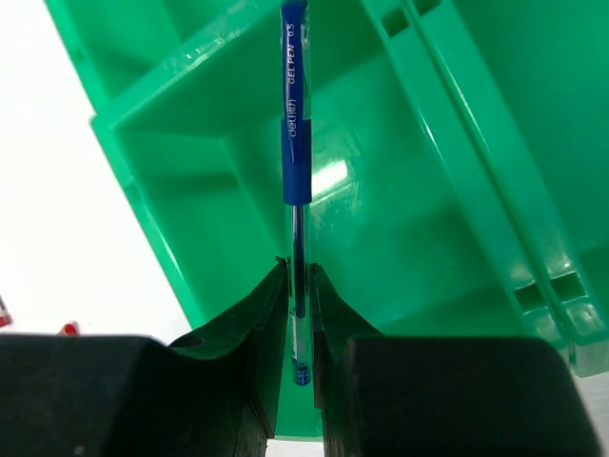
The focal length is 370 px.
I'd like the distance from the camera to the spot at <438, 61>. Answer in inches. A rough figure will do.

About 4 in from the camera.

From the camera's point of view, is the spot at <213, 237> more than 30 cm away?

no

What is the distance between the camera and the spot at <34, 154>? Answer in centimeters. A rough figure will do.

Close to 28 cm.

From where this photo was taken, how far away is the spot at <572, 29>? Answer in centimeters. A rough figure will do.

Its depth is about 16 cm.

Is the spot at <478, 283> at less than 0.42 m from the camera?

yes

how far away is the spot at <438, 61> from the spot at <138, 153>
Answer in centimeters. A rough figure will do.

Straight line: 11 cm.

